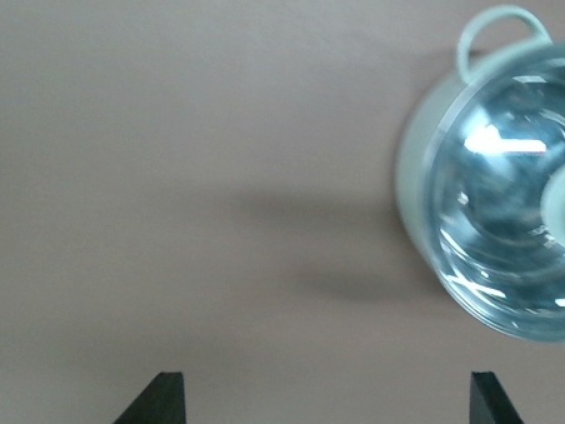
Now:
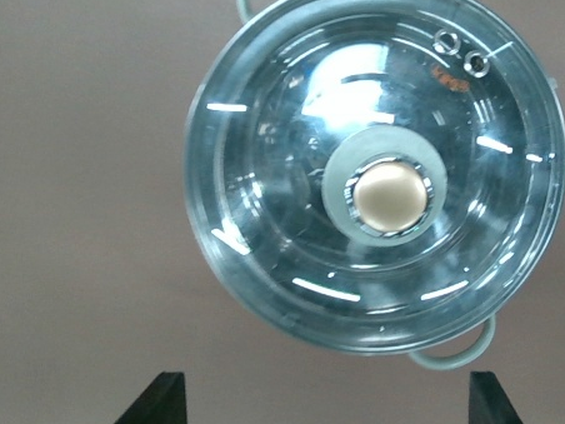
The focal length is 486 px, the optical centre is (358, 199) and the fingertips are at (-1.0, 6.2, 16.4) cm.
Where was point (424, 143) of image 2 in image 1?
out of view
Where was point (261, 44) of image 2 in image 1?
[486, 92]
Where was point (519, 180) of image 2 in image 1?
out of view
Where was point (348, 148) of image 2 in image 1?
out of view
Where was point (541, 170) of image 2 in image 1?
out of view
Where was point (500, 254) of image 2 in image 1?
out of view
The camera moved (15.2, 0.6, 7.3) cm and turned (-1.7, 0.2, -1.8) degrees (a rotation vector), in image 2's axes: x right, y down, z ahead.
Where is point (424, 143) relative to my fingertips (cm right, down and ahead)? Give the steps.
Match in image 1: out of view, so can't triangulate
Depth by eye: about 26.8 cm
Right of the camera = (x - centre x) * depth / focal length = (424 - 358) * 26.8 / 486 = 3.6 cm
Down from the camera = (y - centre y) * depth / focal length = (143 - 199) * 26.8 / 486 = -3.1 cm
From the fingertips = (right, down, depth) - fingertips = (3.6, -3.1, 26.8) - (-1.0, 6.2, 16.4) = (4.6, -9.3, 10.4) cm
If I closed now, would that point be between the fingertips? no
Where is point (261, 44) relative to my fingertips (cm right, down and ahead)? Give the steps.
Match in image 1: (486, 92)
Lens distortion: small
Without the rotation = (486, 92) rotated by (1.7, -0.2, 1.8) degrees = (489, 81)
Parallax in x = 489 - 261 = 228 px
Pixels from centre = 489 - 358 = 131 px
Depth = (focal length * move right - pixels from centre * move ahead) / parallax = (486 * 15.2 - 131 * 7.3) / 228 = (7387.2 - 956.3) / 228 = 6430.9 / 228 = 28.2 cm
Right of the camera = (x - centre x) * depth / focal length = (261 - 358) * 28.2 / 486 = -5.6 cm
Down from the camera = (y - centre y) * depth / focal length = (44 - 199) * 28.2 / 486 = -9.0 cm
From the fingertips = (right, down, depth) - fingertips = (-5.6, -9.0, 28.2) - (-1.0, 6.2, 16.4) = (-4.6, -15.2, 11.8) cm
If I closed now, would that point be between the fingertips? no
